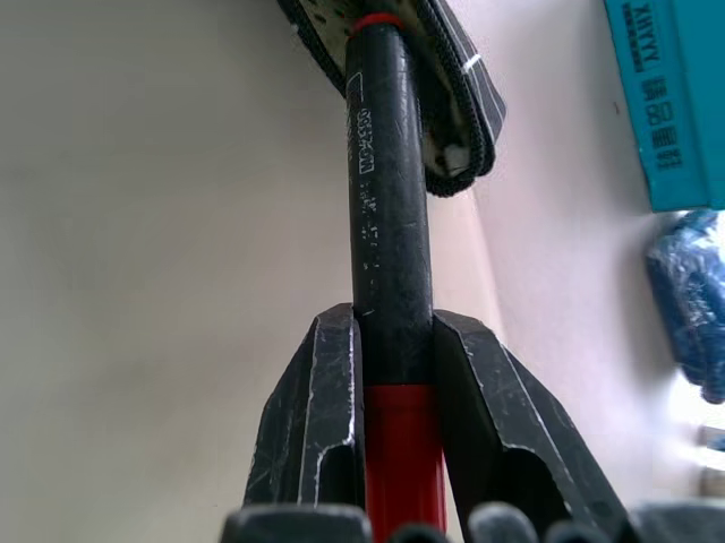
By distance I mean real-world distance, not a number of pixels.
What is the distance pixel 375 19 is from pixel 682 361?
1.355 ft

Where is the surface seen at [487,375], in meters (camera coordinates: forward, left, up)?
(0.068, -0.020, -0.016)

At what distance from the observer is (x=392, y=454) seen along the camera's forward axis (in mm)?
81

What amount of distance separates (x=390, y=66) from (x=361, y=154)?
0.022 metres

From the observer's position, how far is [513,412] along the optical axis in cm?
6.2

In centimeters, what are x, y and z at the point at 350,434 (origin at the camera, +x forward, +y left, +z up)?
(5.8, 0.1, -2.1)

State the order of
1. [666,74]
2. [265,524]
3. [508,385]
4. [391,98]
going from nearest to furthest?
[265,524] < [508,385] < [391,98] < [666,74]

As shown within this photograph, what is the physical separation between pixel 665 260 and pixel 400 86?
1.119ft

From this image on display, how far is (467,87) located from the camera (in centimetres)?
11.4

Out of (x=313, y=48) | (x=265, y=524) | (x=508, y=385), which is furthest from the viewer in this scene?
(x=313, y=48)

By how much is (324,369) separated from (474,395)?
23 mm

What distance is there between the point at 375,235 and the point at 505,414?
0.044 m

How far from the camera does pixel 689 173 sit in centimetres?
34.6

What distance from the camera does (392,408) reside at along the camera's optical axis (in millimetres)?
82

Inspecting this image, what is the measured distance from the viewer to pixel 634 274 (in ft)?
1.189

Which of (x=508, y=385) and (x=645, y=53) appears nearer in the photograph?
(x=508, y=385)

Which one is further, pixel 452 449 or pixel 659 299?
pixel 659 299

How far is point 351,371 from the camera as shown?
0.068m

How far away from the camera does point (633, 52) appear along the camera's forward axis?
333 millimetres

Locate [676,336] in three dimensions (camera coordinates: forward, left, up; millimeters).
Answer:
(371, -268, -55)

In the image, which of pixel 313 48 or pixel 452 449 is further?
pixel 313 48

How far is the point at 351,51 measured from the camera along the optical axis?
0.105 meters

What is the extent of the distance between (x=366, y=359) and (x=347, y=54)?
72 mm
